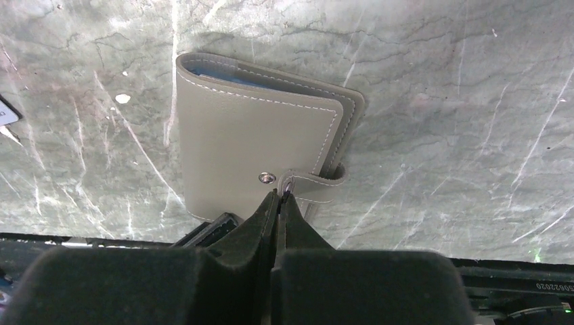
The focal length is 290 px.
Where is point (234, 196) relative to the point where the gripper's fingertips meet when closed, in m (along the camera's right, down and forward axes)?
(-0.027, 0.001, 0.017)

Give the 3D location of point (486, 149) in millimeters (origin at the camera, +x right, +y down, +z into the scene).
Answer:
(97, -6, 145)

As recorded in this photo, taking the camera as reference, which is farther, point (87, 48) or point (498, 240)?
point (498, 240)

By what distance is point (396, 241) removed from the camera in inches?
8.08

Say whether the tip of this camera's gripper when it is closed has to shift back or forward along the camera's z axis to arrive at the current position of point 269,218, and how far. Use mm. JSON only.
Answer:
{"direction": "back", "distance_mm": 46}

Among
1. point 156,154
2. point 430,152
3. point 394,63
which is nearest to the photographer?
point 394,63

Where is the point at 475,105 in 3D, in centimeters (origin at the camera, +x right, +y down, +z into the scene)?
(8.2, -2.5, 13.0)

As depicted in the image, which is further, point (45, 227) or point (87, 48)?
point (45, 227)

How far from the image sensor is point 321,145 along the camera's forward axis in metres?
0.139

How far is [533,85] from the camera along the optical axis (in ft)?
0.397

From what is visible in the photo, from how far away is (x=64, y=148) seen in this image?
17.7 centimetres

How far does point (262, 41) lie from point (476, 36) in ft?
0.273

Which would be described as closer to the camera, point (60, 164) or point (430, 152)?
point (430, 152)

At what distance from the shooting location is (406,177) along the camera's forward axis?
163mm

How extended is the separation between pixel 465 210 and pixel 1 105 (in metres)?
0.268

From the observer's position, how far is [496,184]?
0.525 ft

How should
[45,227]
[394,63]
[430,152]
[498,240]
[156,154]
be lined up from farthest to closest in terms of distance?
1. [45,227]
2. [498,240]
3. [156,154]
4. [430,152]
5. [394,63]

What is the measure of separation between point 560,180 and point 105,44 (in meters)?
0.234

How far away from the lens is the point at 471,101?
0.129 meters

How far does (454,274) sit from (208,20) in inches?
4.76

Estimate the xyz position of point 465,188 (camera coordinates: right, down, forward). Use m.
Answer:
(0.098, 0.015, 0.165)

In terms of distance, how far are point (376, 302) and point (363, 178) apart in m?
0.142

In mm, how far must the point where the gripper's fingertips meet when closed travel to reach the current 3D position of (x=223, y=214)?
47

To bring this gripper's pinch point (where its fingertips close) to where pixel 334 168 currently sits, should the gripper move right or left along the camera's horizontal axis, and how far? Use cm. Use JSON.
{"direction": "right", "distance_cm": 2.8}

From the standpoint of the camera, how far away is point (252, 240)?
8.4cm

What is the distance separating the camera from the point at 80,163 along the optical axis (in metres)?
0.185

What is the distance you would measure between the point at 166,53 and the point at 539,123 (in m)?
0.171
